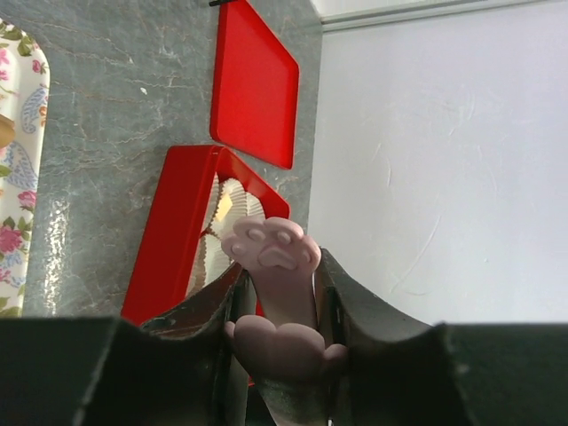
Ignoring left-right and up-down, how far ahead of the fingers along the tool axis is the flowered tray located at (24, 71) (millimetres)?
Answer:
136
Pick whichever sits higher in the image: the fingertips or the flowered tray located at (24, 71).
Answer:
The flowered tray located at (24, 71)
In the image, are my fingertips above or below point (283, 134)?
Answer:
Below
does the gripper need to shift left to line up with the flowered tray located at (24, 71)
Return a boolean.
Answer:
True
